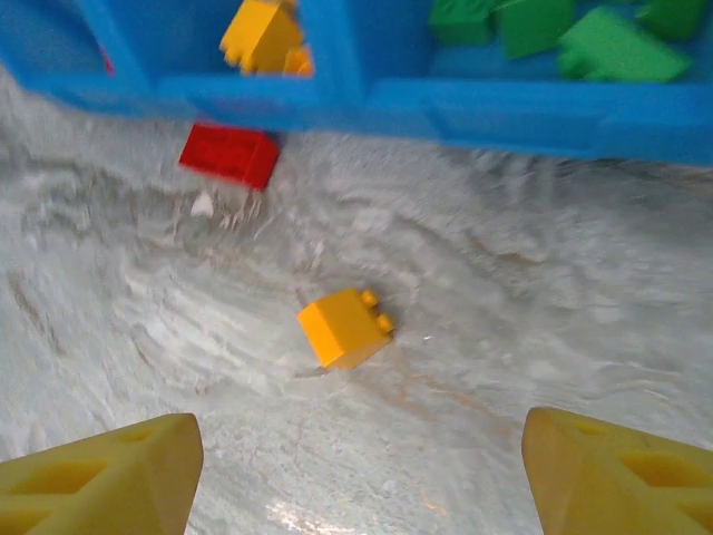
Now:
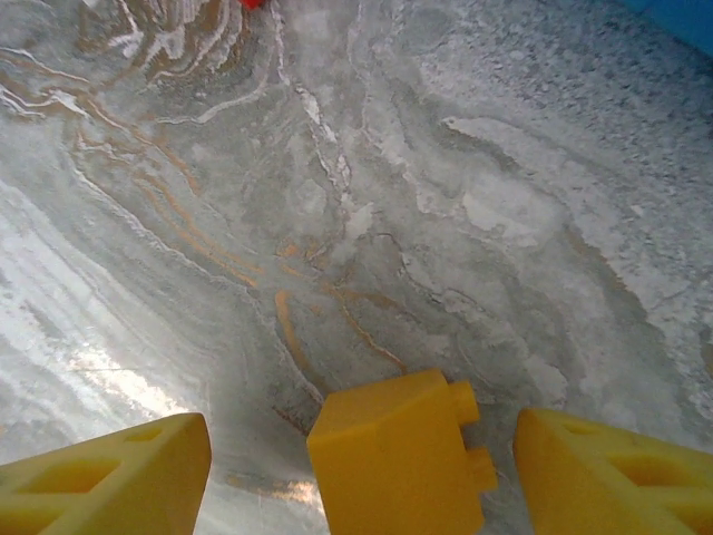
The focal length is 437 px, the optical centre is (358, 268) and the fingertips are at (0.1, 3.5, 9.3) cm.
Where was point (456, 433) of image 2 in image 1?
[362, 308]
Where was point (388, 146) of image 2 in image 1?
[320, 217]
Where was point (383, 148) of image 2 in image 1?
[319, 219]
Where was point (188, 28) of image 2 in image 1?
[244, 207]
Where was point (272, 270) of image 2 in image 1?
[292, 281]
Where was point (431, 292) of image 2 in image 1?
[352, 264]
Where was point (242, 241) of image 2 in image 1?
[279, 275]
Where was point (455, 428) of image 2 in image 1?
[361, 306]
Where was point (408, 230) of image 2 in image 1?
[337, 244]
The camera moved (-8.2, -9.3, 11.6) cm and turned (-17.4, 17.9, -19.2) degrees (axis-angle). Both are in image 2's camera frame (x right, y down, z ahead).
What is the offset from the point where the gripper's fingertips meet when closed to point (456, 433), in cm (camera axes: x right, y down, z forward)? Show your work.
Match in image 1: (362, 308)
Lens distortion: small
Without the rotation = (362, 308) rotated by (17.4, -17.9, 19.2) degrees = (230, 149)
Disparity in y = 149 - 433 = -284 px
Pixels from centre = 149 - 268 = -119 px
Depth = (focal length * move down - pixels from centre * move ahead) / disparity = (437 * (-9.3) - (-119) * 11.6) / (-284) = (-4064.1 - (-1380.4)) / (-284) = -2683.7 / (-284) = 9.4 cm
Right of the camera = (x - centre x) * depth / focal length = (456 - 358) * 9.4 / 437 = 2.1 cm
Down from the camera = (y - centre y) * depth / focal length = (433 - 268) * 9.4 / 437 = 3.5 cm
From the fingertips = (right, down, depth) - fingertips = (2.1, 3.5, 9.4) - (0.1, 3.5, 9.3) = (2.0, 0.0, 0.1) cm
If I closed now, would that point be between the fingertips? maybe
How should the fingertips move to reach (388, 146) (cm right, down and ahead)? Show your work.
Match in image 1: (320, 217)
Lens distortion: small
Without the rotation = (320, 217) rotated by (17.4, -17.9, 19.2) degrees = (213, 27)
Disparity in x = 213 - 388 = -175 px
Pixels from centre = 213 - 358 = -145 px
Depth = (focal length * move right - pixels from centre * move ahead) / disparity = (437 * (-8.2) - (-145) * 11.6) / (-175) = (-3583.4 - (-1682)) / (-175) = -1901.4 / (-175) = 10.9 cm
Right of the camera = (x - centre x) * depth / focal length = (388 - 358) * 10.9 / 437 = 0.7 cm
Down from the camera = (y - centre y) * depth / focal length = (146 - 268) * 10.9 / 437 = -3.0 cm
From the fingertips = (right, down, depth) - fingertips = (0.7, -3.0, 10.9) - (0.1, 3.5, 9.3) = (0.6, -6.5, 1.6) cm
If I closed now, would that point be between the fingertips? no
